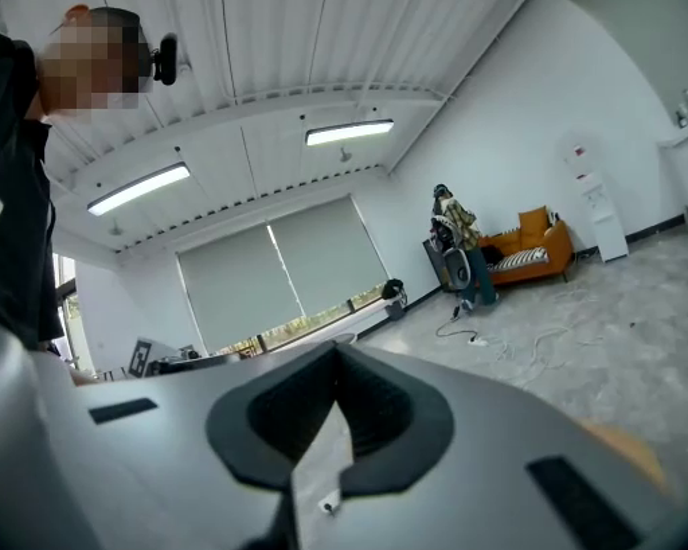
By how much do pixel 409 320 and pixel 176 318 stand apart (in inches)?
148.92

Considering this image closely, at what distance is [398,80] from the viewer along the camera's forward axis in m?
1.701

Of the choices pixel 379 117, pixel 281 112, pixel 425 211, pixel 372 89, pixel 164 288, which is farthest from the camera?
pixel 425 211

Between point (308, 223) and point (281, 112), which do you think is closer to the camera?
point (281, 112)

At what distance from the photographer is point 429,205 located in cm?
351.8

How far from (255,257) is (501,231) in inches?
155.05

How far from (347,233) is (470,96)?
3032 mm

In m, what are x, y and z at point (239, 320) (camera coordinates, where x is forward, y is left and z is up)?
(3.133, 1.705, -0.792)

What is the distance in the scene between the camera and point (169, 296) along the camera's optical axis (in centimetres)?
275.1

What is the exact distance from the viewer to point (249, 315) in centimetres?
318.9

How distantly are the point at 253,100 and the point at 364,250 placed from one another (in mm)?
3015

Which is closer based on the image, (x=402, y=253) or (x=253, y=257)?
(x=253, y=257)

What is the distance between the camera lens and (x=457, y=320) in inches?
90.83

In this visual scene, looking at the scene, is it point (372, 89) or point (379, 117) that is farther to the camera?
point (379, 117)

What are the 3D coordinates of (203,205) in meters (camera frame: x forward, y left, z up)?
(2.583, 2.161, 1.010)

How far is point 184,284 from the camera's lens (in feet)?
9.605

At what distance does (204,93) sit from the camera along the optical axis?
1.050 metres

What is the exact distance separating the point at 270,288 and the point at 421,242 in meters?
3.093

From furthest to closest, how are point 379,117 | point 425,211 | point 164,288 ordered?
point 425,211
point 164,288
point 379,117

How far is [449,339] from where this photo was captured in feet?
6.581

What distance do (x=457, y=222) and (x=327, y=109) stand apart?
6.645 ft

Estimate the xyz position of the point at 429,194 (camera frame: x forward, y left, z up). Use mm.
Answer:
(3407, -1614, 1472)

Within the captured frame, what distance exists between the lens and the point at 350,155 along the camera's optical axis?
2.466 meters
